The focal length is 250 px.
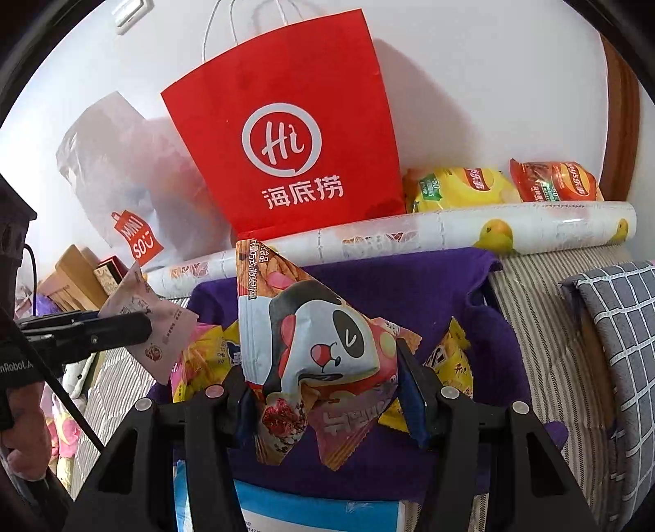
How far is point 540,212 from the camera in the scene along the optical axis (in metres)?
0.20

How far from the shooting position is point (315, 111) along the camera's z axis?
20.0 cm

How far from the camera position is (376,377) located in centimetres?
8.6

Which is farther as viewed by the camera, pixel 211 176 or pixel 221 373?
pixel 211 176

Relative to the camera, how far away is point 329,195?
0.27 metres

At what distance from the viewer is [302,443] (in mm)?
171

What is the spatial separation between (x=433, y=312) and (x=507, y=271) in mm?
112

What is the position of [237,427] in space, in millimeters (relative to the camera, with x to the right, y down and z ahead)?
(-29, 46, 64)

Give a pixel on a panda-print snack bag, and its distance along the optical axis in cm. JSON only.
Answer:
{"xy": [315, 340], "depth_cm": 7.3}

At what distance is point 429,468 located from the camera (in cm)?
13.1

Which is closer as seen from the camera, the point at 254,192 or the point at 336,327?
the point at 336,327

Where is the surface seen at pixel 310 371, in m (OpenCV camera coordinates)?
(-0.006, 0.028, 0.072)

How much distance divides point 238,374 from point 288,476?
0.12m

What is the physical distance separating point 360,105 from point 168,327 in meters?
0.24

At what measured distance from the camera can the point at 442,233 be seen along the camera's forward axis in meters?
0.23

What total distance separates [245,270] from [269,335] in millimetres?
24

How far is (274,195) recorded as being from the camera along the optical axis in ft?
0.92
